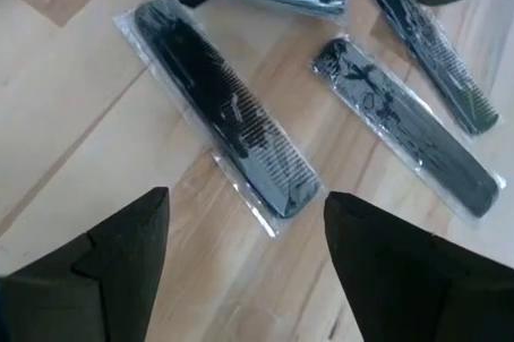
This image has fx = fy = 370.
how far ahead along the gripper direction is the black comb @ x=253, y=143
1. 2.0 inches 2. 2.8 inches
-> 2
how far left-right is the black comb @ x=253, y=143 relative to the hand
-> right 0.4 inches
